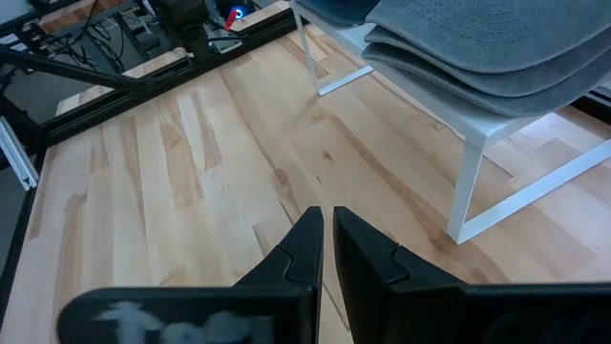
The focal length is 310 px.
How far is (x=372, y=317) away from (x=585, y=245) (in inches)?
12.42

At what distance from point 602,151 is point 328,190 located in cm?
29.7

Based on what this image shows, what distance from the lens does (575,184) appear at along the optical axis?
0.311 meters

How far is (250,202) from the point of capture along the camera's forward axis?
15.92 inches

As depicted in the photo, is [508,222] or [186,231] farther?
[186,231]

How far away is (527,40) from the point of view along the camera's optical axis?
0.158 meters

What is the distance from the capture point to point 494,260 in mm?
285

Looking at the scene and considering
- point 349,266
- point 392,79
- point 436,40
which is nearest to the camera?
point 349,266

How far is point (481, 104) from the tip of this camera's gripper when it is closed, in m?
0.126

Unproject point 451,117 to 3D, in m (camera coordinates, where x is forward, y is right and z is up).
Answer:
(0.206, 0.099, 0.036)

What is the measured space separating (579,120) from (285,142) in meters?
0.364

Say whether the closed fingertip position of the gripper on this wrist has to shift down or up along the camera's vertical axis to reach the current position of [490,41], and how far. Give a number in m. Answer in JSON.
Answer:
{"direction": "up", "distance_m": 0.087}

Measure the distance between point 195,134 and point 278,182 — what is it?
208 millimetres

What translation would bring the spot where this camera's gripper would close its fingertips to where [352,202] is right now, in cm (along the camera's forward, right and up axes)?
(25.6, 4.7, -1.7)

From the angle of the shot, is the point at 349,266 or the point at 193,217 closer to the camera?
the point at 349,266

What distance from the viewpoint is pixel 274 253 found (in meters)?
0.070

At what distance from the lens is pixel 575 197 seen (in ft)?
0.994

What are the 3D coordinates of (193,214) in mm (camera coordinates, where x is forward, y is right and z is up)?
(414, -149, -58)

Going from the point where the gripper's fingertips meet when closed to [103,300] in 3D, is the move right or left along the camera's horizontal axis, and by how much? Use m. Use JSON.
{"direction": "left", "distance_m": 0.033}

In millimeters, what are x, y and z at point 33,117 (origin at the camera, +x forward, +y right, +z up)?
(649, -573, 115)

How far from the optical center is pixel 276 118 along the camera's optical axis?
1.656 feet

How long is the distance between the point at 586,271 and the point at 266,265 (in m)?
0.323

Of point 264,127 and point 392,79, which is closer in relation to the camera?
point 392,79

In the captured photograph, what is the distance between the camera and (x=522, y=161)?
342mm

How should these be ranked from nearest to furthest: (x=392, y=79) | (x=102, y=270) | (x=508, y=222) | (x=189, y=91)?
(x=392, y=79) → (x=508, y=222) → (x=102, y=270) → (x=189, y=91)

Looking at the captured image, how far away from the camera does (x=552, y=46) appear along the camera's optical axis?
15.8 centimetres

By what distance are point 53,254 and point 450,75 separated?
0.534 meters
